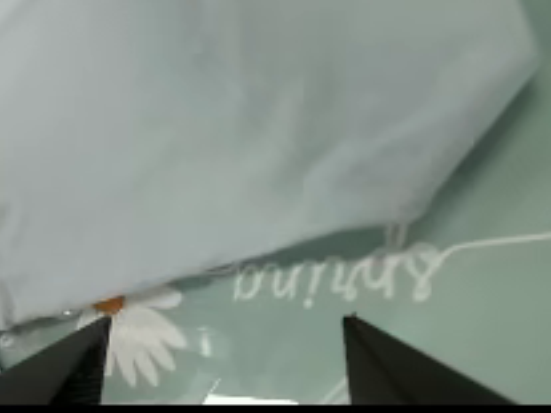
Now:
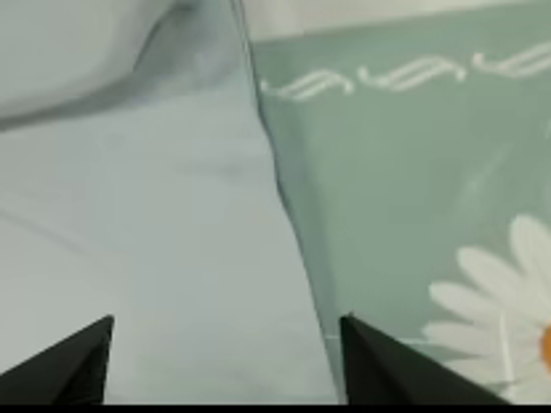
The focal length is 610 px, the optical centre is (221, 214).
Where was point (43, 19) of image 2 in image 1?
out of view
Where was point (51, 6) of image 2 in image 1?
out of view
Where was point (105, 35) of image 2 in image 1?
out of view
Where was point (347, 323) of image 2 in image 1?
on the gripper
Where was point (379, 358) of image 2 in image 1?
on the gripper
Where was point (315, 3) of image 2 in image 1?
out of view
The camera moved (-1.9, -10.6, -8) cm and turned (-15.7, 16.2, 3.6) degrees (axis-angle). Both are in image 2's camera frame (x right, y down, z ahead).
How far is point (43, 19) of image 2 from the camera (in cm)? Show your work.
In image 1: out of view, so can't triangulate
Depth by eye ≈ 25.9 cm
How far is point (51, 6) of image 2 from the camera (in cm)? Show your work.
In image 1: out of view, so can't triangulate
Depth by eye ≈ 25.4 cm
